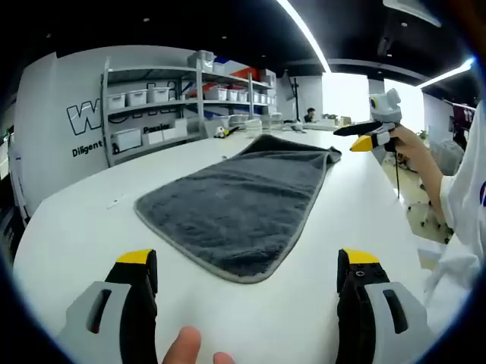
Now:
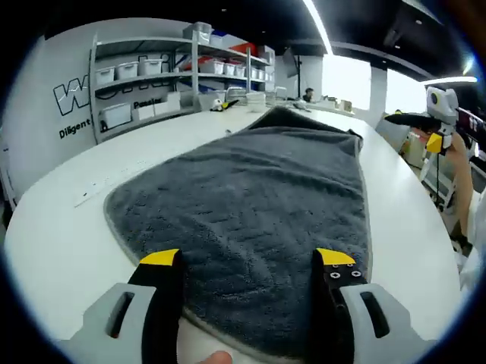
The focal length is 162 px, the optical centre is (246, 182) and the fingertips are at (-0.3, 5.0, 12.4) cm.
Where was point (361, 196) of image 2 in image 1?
[310, 196]
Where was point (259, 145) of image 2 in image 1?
[243, 167]
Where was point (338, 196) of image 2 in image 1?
[288, 198]
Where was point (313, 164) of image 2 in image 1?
[280, 178]
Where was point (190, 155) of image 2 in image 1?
[193, 175]
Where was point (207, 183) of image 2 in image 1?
[203, 193]
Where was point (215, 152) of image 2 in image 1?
[211, 173]
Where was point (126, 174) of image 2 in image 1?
[147, 187]
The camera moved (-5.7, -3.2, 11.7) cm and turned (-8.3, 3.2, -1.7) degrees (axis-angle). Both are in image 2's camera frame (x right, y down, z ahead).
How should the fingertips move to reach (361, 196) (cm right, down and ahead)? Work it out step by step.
Same point in image 1: (310, 196)
Lens distortion: too large to triangulate
Depth: about 18.3 cm
Right of the camera: about 16.2 cm
Down from the camera: about 2.0 cm
From the fingertips = (right, down, depth) - fingertips = (16.2, 2.0, 18.3) - (-0.3, 5.0, 12.4) = (16.5, -3.0, 5.9) cm
Is that point where the fingertips would close? no
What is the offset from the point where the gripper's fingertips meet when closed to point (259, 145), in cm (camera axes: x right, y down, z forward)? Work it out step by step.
Same point in image 1: (243, 167)
Lens distortion: small
Corrected for the turn = (243, 167) rotated by (8.3, -3.2, 1.7) degrees = (235, 143)
Shift in x = 235 - 259 = -24 px
Pixels from centre = 235 - 246 = -11 px
Depth = (focal length * move right - pixels from centre * move ahead) / shift = (162 * (-5.7) - (-11) * 11.7) / (-24) = (-923.4 - (-128.7)) / (-24) = -794.7 / (-24) = 33.1 cm
Right of the camera = (x - centre x) * depth / focal length = (259 - 246) * 33.1 / 162 = 2.7 cm
Down from the camera = (y - centre y) * depth / focal length = (145 - 182) * 33.1 / 162 = -7.6 cm
From the fingertips = (right, down, depth) - fingertips = (2.7, -7.6, 33.1) - (-0.3, 5.0, 12.4) = (3.0, -12.6, 20.7) cm
Is that point where the fingertips would close? no
